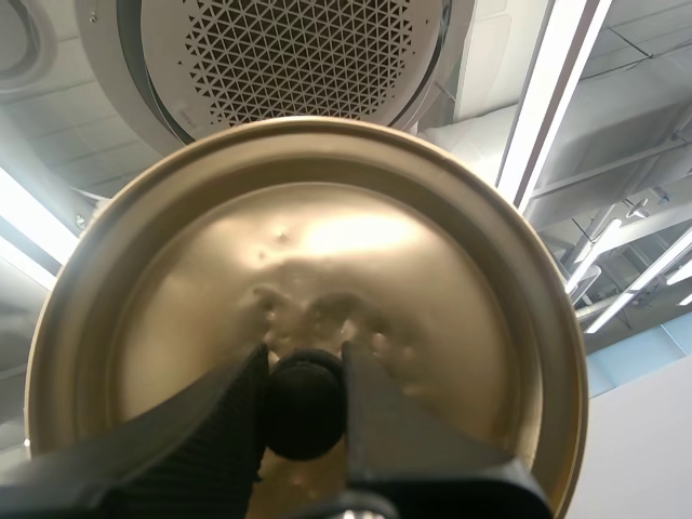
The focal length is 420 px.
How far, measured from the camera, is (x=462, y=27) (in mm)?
1309

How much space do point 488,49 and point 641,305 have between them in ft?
19.232

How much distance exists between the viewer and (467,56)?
150.5cm

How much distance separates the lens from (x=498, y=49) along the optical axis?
1.483m

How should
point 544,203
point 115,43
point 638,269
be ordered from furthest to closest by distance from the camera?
point 638,269 → point 544,203 → point 115,43

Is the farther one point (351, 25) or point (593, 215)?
point (593, 215)

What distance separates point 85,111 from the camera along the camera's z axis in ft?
7.210

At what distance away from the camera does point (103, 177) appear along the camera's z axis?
2.505m

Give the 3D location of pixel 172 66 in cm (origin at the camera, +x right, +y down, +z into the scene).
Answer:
(-45.4, -48.0, 104.2)

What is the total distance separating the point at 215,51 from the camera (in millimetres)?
1045

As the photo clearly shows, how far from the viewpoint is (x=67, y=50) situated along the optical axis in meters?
1.259

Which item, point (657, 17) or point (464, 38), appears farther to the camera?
point (657, 17)

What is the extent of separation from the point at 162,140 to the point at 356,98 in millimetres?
589

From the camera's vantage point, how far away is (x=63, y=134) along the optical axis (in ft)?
7.342

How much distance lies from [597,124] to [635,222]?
1733 millimetres

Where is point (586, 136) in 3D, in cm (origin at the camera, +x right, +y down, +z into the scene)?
(139.1, -72.6, 249.3)

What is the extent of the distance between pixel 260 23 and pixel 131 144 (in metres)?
1.742
